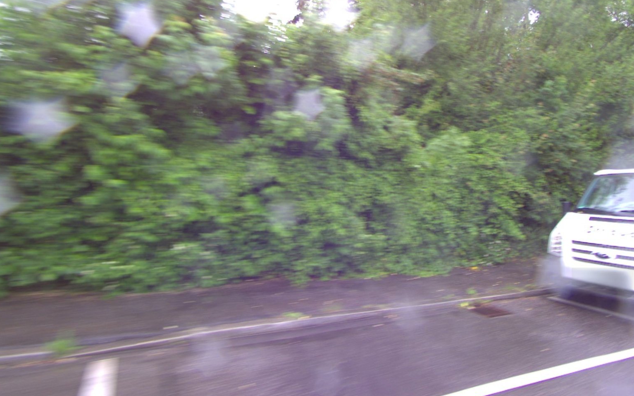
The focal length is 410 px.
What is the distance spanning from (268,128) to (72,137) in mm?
2511

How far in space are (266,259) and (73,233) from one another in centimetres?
252

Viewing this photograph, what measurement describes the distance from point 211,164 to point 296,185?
1313mm

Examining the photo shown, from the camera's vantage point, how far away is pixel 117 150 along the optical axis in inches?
199

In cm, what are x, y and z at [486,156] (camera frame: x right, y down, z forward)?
(344, -81, 818)

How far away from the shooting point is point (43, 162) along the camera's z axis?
5.12m

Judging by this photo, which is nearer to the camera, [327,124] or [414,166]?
[327,124]

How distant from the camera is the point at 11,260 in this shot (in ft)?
16.1

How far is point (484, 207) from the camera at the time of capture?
8.22 metres

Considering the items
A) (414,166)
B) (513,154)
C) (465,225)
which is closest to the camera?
(414,166)

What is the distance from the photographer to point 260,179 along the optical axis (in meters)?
6.05

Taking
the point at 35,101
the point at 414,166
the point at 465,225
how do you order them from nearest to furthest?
the point at 35,101
the point at 414,166
the point at 465,225

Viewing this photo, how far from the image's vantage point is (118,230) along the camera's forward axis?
5041mm

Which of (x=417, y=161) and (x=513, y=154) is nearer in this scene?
(x=417, y=161)

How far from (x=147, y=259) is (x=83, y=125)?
1.77 meters

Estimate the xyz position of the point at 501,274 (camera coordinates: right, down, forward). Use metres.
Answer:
(3.18, 1.27, 6.95)

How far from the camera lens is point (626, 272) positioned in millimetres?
4851

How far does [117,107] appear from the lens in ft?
16.0

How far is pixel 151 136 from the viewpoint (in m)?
5.40

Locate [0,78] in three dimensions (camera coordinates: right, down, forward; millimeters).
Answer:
(-3783, -1381, 4936)

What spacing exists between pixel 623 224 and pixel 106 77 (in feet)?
22.4

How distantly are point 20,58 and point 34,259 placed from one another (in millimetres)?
2262

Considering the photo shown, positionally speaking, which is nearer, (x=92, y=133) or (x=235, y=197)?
(x=92, y=133)
